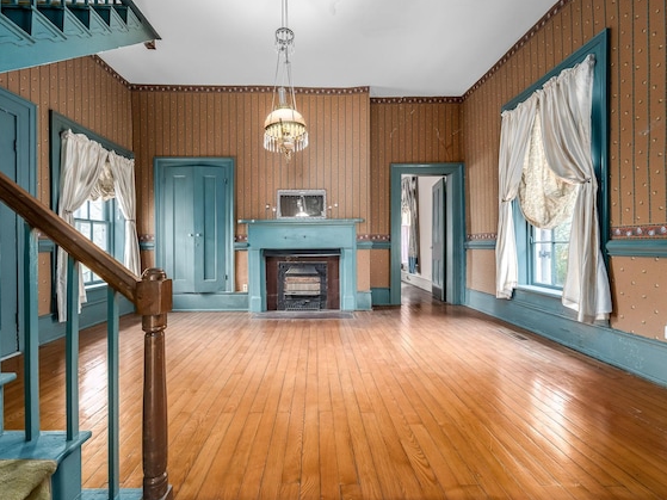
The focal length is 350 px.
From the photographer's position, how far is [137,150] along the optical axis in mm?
5276

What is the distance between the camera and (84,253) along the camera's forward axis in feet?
3.52

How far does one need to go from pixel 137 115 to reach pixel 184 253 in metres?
2.22

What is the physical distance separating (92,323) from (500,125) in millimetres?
5819

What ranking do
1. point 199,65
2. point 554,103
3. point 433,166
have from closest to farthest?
1. point 554,103
2. point 199,65
3. point 433,166

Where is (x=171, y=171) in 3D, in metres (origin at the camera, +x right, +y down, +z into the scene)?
(-2.47, -1.20, 5.28)

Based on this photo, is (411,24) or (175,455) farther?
(411,24)

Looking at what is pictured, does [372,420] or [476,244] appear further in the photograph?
[476,244]

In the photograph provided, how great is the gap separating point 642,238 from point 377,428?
2475 mm

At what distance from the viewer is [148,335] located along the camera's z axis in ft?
3.60

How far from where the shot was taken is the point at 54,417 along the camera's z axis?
1.97 m

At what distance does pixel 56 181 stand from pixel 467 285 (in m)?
5.60

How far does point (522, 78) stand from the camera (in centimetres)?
423

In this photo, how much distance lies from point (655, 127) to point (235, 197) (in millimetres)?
4697

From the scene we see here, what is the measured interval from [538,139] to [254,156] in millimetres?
3745

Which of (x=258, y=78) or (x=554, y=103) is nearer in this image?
(x=554, y=103)

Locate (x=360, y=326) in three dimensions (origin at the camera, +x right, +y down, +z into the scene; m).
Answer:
(0.33, 0.93, 4.28)

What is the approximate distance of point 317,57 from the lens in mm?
4524

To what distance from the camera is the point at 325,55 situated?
14.7ft

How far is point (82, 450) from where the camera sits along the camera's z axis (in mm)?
1682

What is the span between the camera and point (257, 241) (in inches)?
198

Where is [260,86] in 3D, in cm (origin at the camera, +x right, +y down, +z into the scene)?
(-112, -250, 535)

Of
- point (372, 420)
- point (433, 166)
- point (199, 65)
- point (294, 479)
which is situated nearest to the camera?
point (294, 479)
